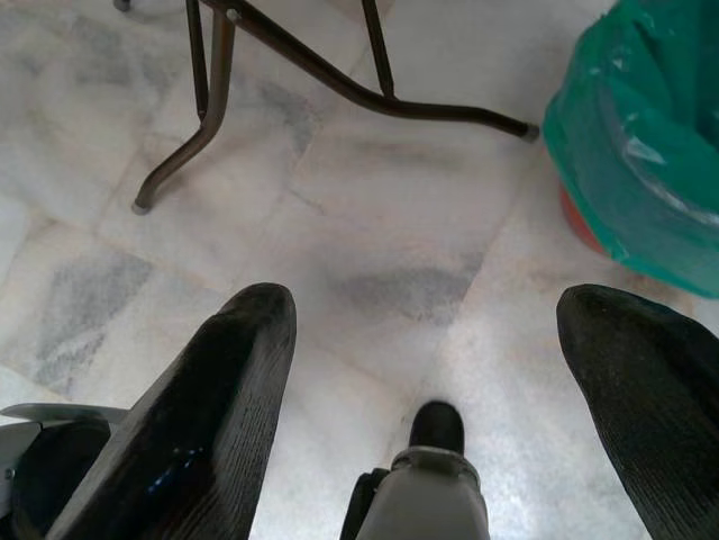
Which is further off, pixel x=29, y=362 or pixel x=33, y=47? Answer: pixel x=33, y=47
Give an estimate of the distance between pixel x=633, y=51 and pixel x=29, y=362. Measure in mm. Answer: 916 millimeters
Please report the distance between the lens and pixel x=448, y=181. Measure in mm. Answer: 680 millimeters
Find the depth of pixel x=48, y=221. Measure in mm. Answer: 794 millimeters
Is it pixel x=144, y=241 or pixel x=633, y=51 that's farther from the camera? Answer: pixel x=144, y=241
depth of pixel x=390, y=442
Measure in mm. Answer: 620 millimeters
